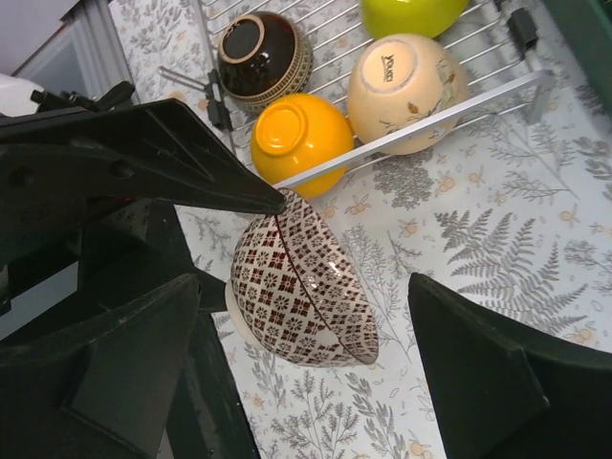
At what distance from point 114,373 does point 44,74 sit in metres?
0.810

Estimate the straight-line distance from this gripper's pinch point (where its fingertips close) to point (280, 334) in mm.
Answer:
48

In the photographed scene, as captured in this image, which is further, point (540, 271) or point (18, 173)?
point (540, 271)

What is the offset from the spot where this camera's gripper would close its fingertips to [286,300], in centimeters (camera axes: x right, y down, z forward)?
(-0.8, 1.2, 2.5)

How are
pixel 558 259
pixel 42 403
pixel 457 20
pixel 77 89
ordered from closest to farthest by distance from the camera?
pixel 42 403, pixel 558 259, pixel 457 20, pixel 77 89

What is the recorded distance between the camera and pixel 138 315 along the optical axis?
0.098m

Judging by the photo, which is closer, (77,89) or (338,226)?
(338,226)

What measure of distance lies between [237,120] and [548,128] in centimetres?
35.7

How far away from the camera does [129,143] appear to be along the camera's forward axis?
17.1 cm

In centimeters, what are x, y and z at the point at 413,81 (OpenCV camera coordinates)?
(8.7, -12.3, 30.2)

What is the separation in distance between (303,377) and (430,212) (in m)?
0.228

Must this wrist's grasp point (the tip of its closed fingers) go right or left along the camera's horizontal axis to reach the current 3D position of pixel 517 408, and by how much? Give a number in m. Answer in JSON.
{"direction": "right", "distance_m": 0.042}

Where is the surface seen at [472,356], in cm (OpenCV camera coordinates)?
(4.1, 3.0, 9.2)

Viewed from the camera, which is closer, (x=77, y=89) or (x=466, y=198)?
(x=466, y=198)

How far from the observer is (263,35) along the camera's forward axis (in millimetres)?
369

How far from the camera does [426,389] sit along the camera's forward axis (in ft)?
1.217

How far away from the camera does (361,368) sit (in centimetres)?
39.7

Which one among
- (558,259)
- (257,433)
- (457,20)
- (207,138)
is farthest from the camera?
(257,433)

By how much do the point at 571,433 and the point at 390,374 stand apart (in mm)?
347

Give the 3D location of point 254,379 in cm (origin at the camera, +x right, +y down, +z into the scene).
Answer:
(-6.1, 17.2, 44.4)

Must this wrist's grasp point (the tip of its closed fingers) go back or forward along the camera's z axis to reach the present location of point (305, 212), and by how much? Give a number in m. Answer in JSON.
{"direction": "forward", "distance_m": 0.033}

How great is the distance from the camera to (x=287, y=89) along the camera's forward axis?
397mm

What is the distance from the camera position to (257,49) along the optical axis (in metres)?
0.370

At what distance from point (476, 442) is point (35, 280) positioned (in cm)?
20.4

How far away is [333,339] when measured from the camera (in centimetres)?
17.6

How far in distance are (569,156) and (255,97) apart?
0.313m

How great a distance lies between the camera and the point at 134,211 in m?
0.218
